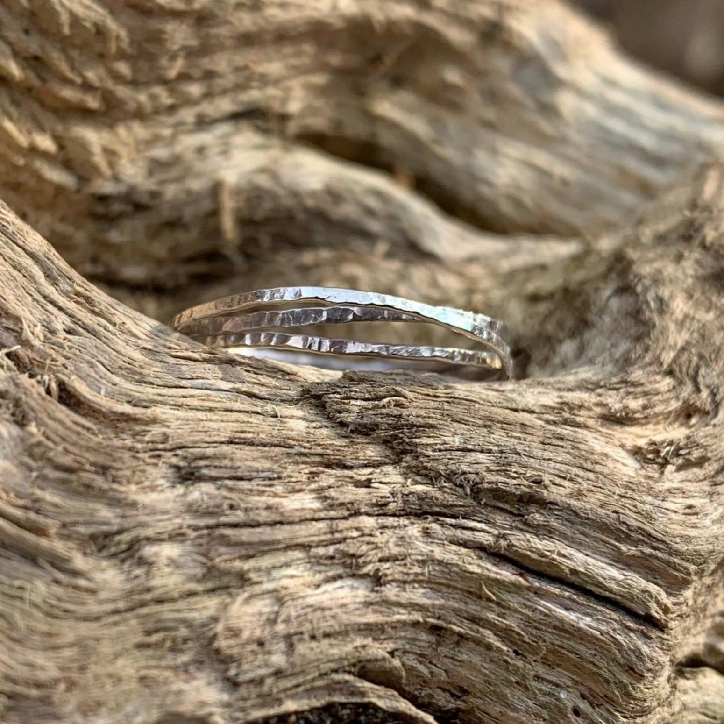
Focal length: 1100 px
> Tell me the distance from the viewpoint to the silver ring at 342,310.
6.3 cm.
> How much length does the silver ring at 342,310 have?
2.0 cm.
